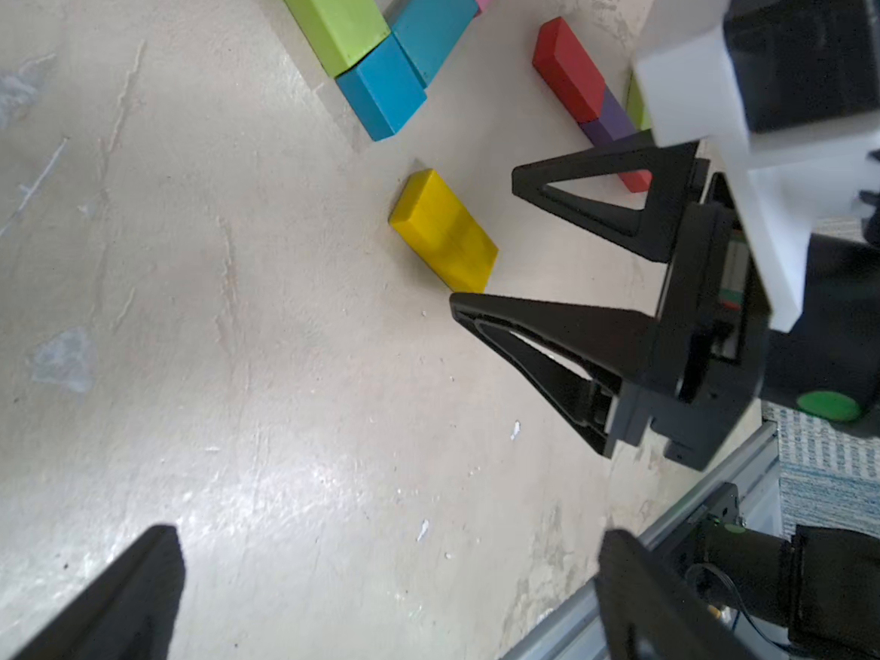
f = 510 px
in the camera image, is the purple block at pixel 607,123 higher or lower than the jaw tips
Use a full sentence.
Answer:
The purple block at pixel 607,123 is higher in the camera image.
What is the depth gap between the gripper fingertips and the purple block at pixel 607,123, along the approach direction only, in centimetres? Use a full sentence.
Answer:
Measured along the approach axis, the fingertips are short of the purple block at pixel 607,123 by 28.0 centimetres.
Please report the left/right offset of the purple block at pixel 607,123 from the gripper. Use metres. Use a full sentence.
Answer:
The side offset from the fingertips to the purple block at pixel 607,123 works out to 0.142 metres right.
